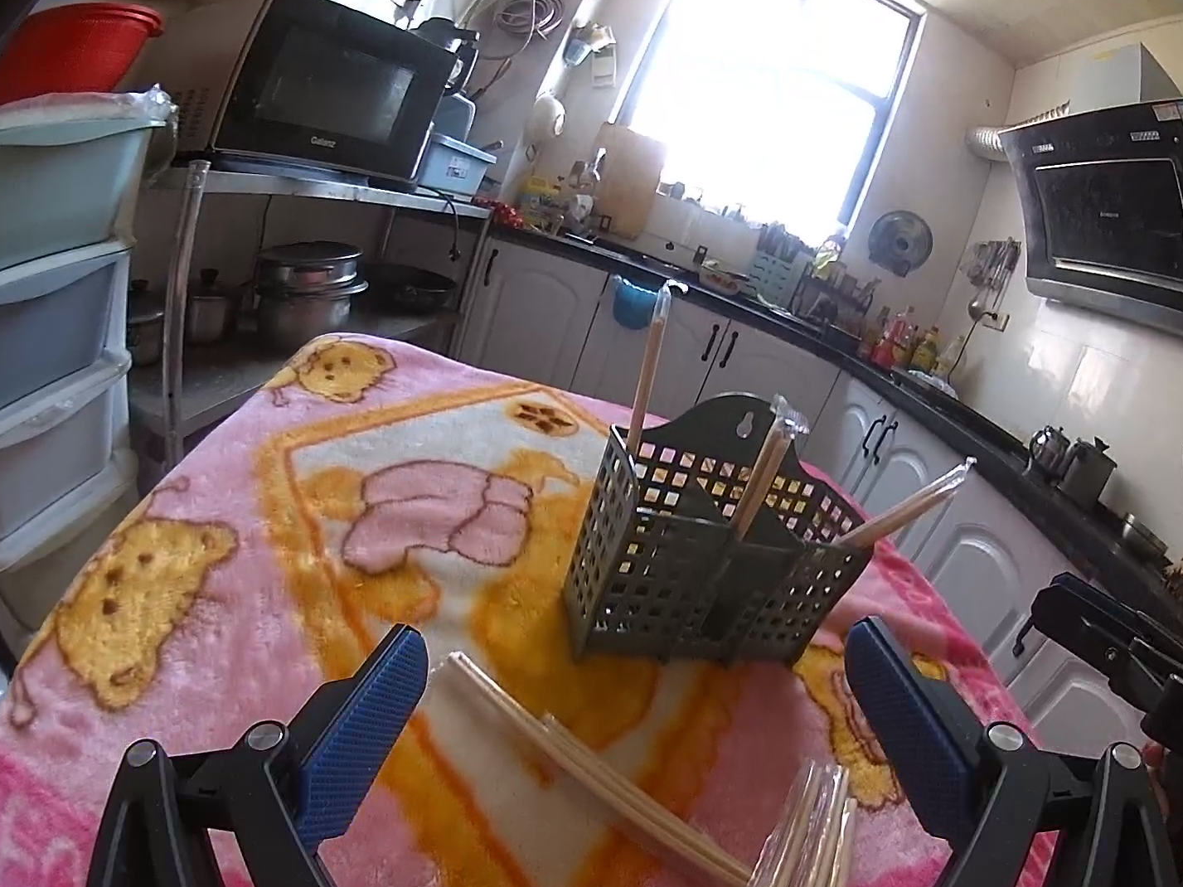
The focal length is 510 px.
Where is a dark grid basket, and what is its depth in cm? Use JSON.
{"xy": [660, 579], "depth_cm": 28.1}
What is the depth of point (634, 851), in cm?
19.5
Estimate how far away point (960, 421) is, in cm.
109.2
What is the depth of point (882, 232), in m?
1.805
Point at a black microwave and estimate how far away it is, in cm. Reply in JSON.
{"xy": [356, 104], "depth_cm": 53.1}
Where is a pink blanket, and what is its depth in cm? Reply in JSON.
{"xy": [388, 482], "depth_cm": 37.8}
